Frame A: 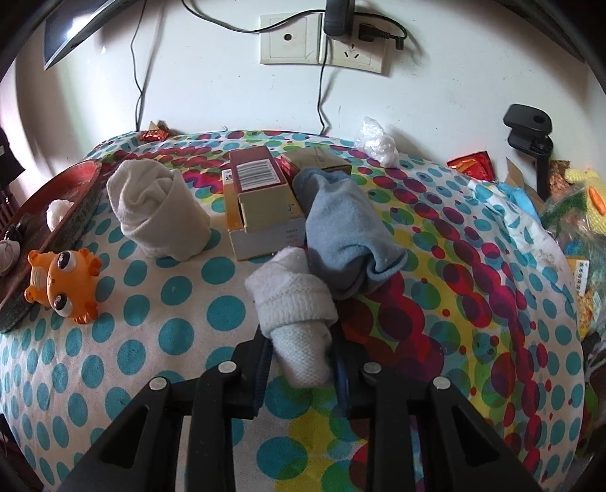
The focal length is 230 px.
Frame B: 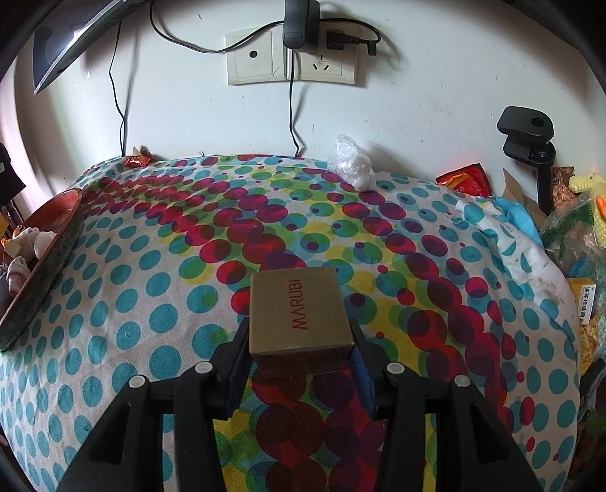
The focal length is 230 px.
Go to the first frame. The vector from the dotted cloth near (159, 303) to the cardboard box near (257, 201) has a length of 0.09 m.
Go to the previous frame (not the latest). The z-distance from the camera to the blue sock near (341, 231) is 0.11 m.
